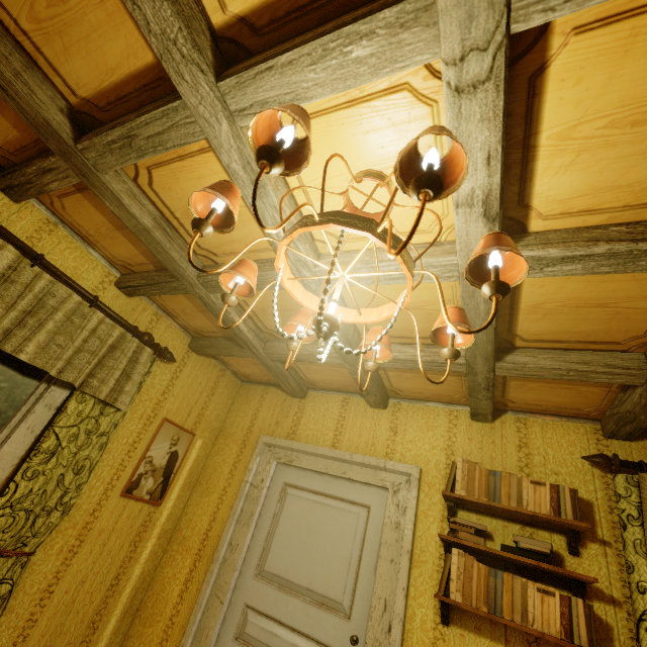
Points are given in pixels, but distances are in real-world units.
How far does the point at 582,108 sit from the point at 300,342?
1160mm

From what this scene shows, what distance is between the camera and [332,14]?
934 mm

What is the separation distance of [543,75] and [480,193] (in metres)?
0.33

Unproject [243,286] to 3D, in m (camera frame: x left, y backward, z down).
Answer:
(0.34, -1.38, -0.16)

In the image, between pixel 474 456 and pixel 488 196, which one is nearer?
pixel 488 196

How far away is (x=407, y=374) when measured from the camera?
254cm

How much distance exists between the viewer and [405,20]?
817 millimetres

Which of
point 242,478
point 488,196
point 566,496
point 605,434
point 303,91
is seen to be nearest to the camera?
point 303,91

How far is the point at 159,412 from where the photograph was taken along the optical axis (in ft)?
9.20

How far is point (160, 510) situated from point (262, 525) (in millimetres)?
911

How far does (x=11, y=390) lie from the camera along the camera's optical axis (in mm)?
2004

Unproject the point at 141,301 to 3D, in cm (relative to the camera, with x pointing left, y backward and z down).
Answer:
(149, -265, -18)

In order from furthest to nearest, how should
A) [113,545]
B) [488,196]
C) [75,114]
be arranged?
1. [113,545]
2. [75,114]
3. [488,196]

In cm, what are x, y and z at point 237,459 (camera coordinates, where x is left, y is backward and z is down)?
(84, -316, 133)

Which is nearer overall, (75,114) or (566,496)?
(75,114)

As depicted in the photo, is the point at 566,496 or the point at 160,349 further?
the point at 160,349

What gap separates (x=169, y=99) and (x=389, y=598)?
2.96m

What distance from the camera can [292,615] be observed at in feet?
7.54

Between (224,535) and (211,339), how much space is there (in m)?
1.67

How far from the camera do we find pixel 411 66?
890 mm

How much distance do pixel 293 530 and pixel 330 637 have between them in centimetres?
69

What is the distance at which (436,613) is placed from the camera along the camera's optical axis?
6.57 feet

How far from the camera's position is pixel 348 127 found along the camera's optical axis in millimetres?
1173
